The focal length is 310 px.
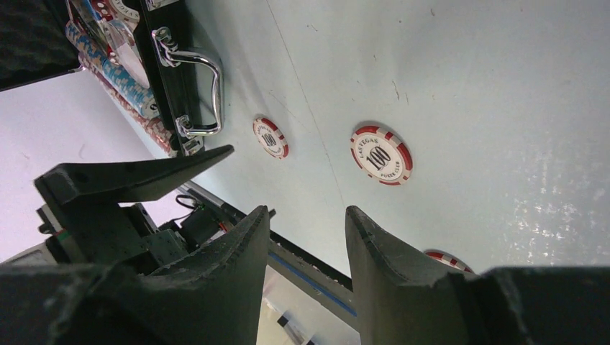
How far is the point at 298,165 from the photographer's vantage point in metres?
0.26

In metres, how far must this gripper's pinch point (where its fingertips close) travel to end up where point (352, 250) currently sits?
0.04

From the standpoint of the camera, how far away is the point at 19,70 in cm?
38.8

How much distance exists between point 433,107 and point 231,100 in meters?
0.18

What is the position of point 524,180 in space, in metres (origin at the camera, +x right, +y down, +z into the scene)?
(0.090, 0.003, 0.127)

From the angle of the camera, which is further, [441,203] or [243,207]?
[243,207]

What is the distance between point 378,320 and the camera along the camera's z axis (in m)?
0.08

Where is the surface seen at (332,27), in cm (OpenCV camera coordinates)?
(1.2, -6.9, 14.7)

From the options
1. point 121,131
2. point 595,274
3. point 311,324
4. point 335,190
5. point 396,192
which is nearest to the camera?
point 595,274

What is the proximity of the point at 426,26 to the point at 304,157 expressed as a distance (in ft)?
0.47

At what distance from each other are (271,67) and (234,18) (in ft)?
0.12

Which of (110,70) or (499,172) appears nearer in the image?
(499,172)

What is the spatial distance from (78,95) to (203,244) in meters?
0.44

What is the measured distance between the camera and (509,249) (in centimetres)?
15.5

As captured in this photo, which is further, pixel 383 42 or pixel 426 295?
pixel 383 42

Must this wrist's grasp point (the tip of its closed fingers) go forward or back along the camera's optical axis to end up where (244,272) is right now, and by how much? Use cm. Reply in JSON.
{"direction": "back", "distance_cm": 5.6}

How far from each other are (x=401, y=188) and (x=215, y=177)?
1.162 ft

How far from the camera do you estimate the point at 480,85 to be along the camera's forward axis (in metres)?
0.12

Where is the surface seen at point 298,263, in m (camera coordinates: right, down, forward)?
(-0.014, 0.129, 0.443)

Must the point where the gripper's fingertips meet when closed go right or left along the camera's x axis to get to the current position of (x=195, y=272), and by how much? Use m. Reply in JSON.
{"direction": "left", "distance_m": 0.025}

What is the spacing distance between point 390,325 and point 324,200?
0.20 metres

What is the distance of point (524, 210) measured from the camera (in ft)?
0.45

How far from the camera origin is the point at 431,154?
15.3 cm

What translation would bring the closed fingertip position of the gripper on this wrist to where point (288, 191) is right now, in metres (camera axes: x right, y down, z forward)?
(-0.019, 0.001, 0.160)

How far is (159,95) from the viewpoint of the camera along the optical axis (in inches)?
10.64

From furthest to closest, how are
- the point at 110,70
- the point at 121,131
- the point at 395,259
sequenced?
1. the point at 121,131
2. the point at 110,70
3. the point at 395,259

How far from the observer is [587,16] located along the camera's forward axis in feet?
0.28
